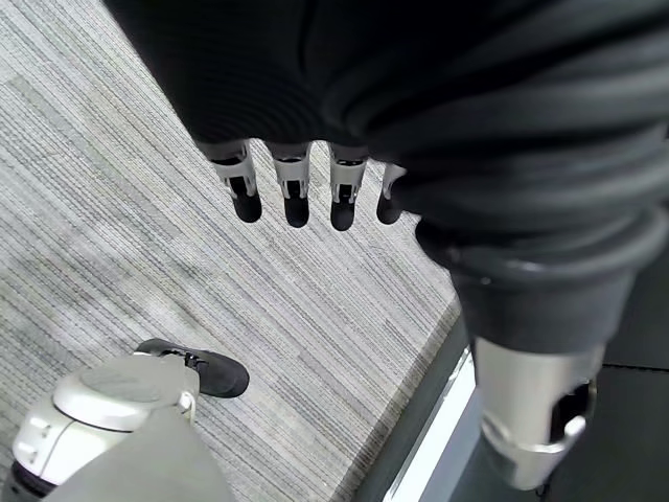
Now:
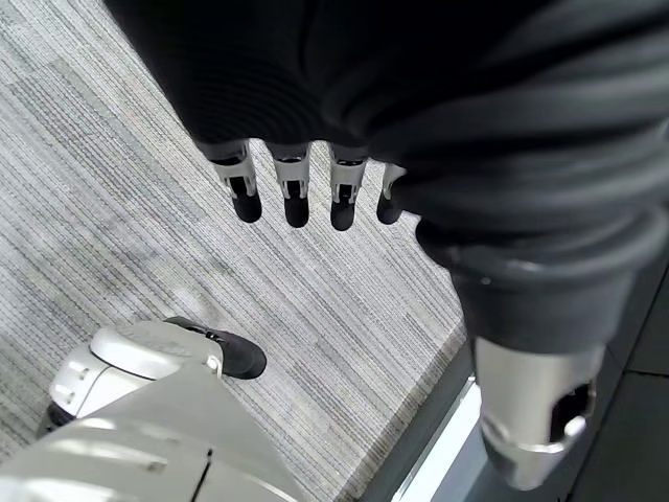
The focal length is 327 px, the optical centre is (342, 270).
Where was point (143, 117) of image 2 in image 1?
[111, 135]
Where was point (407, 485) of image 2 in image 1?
[394, 491]
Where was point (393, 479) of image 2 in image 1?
[380, 485]
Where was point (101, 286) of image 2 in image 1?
[72, 311]
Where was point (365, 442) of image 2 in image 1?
[351, 451]
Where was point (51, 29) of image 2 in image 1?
[9, 46]
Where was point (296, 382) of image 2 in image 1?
[280, 396]
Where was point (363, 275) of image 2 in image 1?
[342, 285]
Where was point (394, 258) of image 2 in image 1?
[372, 267]
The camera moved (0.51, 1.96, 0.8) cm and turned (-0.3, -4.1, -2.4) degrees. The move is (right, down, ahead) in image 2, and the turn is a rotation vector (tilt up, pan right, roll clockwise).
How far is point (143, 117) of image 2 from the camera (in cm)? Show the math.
Match in image 1: (111, 135)
Lens distortion: small
Without the rotation = (111, 135) rotated by (0.3, 4.1, 2.4) degrees = (150, 130)
Shift in y = 130 - 117 = 13 px
Pixels from centre = 130 - 270 = -140 px
Depth = (focal length * move down - pixels from centre * move ahead) / shift = (327 * 1.96 - (-140) * 0.8) / 13 = (640.92 - (-112)) / 13 = 752.92 / 13 = 57.9 cm
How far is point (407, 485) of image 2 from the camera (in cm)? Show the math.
Match in image 1: (394, 491)
Lens distortion: small
Without the rotation = (394, 491) rotated by (0.3, 4.1, 2.4) degrees = (409, 494)
Shift in y = 494 - 485 = 9 px, too small to triangulate
Depth by eye: about 53.3 cm
